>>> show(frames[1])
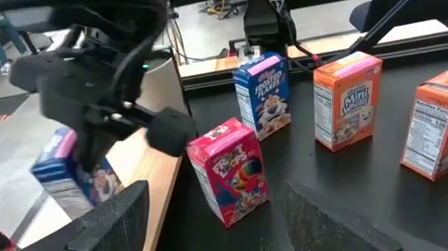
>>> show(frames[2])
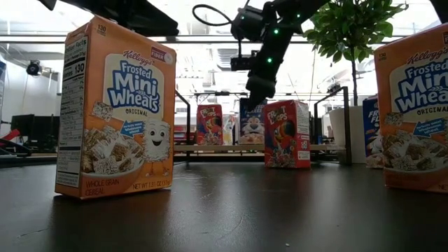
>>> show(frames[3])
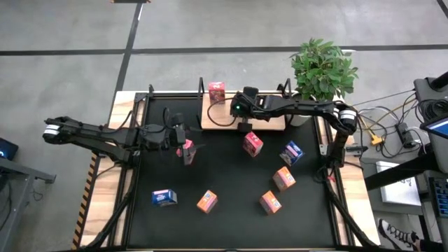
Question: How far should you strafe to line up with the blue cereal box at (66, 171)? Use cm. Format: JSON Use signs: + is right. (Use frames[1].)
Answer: {"right_cm": -13.8}

